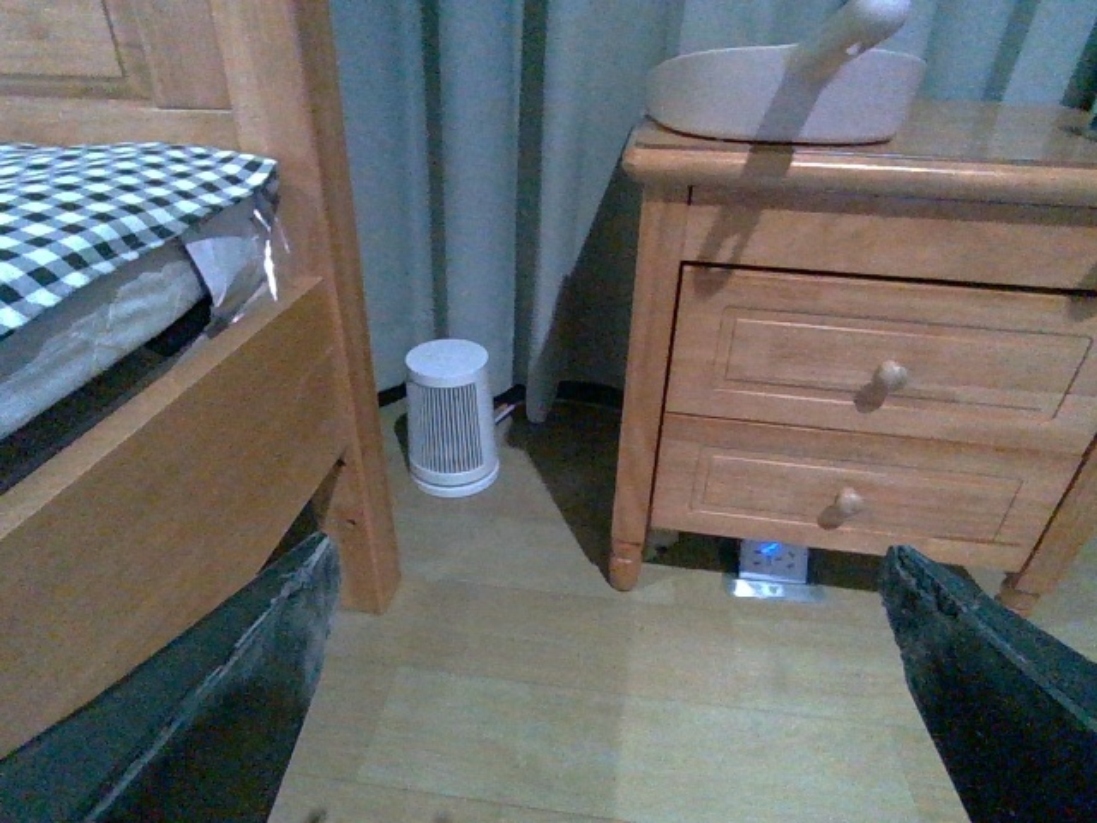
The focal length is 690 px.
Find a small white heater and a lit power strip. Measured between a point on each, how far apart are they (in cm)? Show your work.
Small white heater: pixel (449, 417), depth ≈ 90.1 cm
Lit power strip: pixel (773, 558), depth ≈ 78.1 cm
Gap in the image plane ≈ 41.9 cm
Depth gap = 90.1 - 78.1 = 12.0 cm
Distance = √(gap in the image plane² + depth gap²) = √(41.9² + 12.0²) = 43.6 cm
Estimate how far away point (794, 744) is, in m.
0.635
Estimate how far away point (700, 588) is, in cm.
78.6
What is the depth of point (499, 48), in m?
0.792
